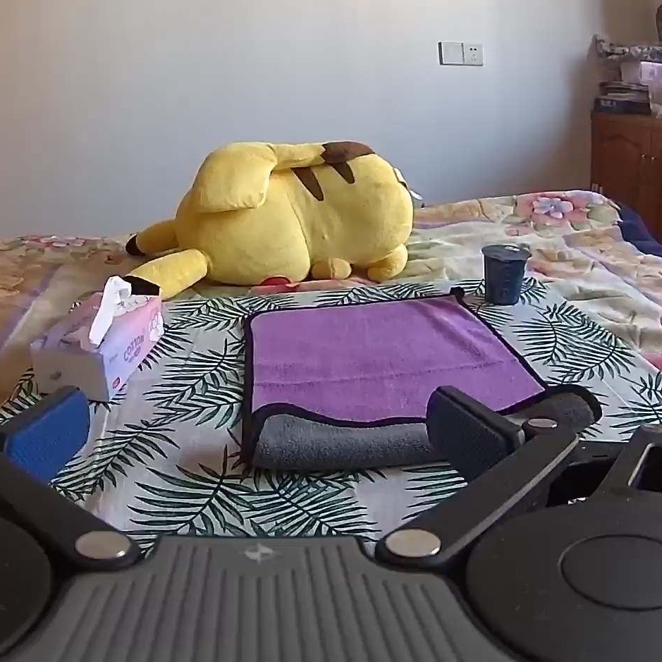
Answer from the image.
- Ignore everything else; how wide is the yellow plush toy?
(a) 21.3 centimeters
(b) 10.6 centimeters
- a
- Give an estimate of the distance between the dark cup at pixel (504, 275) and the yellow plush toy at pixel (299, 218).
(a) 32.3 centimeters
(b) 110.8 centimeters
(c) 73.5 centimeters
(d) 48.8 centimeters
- a
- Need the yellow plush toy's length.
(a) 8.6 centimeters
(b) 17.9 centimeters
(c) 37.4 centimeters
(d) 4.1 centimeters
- c
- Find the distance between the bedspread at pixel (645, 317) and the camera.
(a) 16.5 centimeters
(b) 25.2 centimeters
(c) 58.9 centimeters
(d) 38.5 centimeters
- c
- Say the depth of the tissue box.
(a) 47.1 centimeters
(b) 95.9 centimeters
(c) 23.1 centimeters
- a
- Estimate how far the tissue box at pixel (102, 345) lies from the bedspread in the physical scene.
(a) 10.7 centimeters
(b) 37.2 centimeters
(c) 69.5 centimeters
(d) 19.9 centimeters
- c
